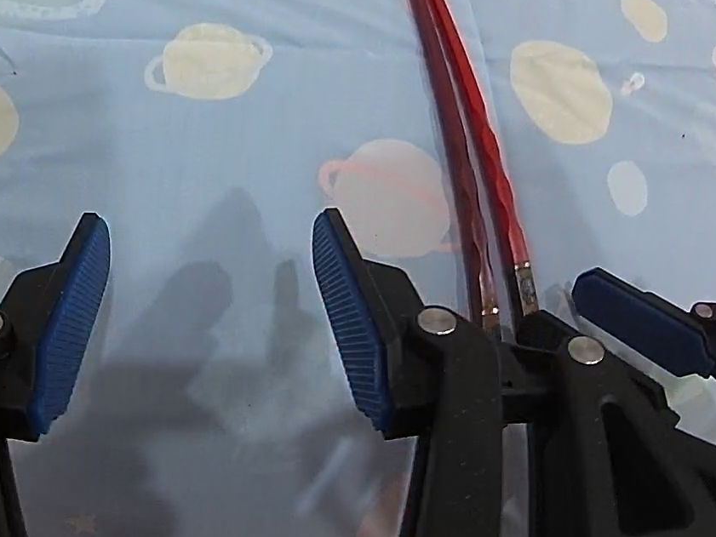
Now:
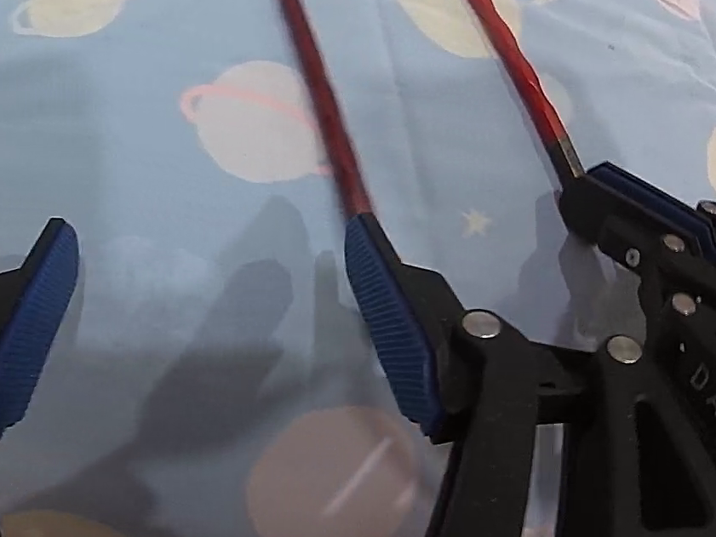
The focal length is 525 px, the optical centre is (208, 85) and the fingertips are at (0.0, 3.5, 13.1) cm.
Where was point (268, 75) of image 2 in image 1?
[401, 155]
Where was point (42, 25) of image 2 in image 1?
[178, 84]
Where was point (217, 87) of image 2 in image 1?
[353, 163]
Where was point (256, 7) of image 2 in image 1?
[386, 83]
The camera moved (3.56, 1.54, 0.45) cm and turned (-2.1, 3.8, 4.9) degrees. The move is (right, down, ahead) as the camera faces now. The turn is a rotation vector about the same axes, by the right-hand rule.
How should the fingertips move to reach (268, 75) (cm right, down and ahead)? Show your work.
Same point in image 1: (401, 155)
Lens distortion: too large to triangulate
Estimated depth ~ 17.0 cm
Right of the camera = (x - centre x) * depth / focal length = (268 - 208) * 17.0 / 525 = 1.9 cm
Down from the camera = (y - centre y) * depth / focal length = (75 - 85) * 17.0 / 525 = -0.3 cm
From the fingertips = (right, down, depth) - fingertips = (1.9, -0.3, 17.0) - (0.0, 3.5, 13.1) = (1.9, -3.8, 3.9) cm
Would the fingertips close on that exact spot? no
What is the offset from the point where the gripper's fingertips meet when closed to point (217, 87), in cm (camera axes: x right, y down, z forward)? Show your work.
Same point in image 1: (353, 163)
Lens distortion: small
Corrected for the turn = (353, 163) rotated by (2.1, -3.8, -4.9) degrees = (321, 131)
Shift in x = 321 - 217 = 104 px
Pixels from centre = 321 - 208 = 113 px
Depth = (focal length * move right - pixels from centre * move ahead) / shift = (525 * 3.56 - 113 * 0.45) / 104 = (1869 - 50.85) / 104 = 1818.15 / 104 = 17.5 cm
Right of the camera = (x - centre x) * depth / focal length = (217 - 208) * 17.5 / 525 = 0.3 cm
Down from the camera = (y - centre y) * depth / focal length = (87 - 85) * 17.5 / 525 = 0.1 cm
From the fingertips = (right, down, depth) - fingertips = (0.3, 0.1, 17.5) - (0.0, 3.5, 13.1) = (0.3, -3.4, 4.4) cm
Would the fingertips close on that exact spot? no
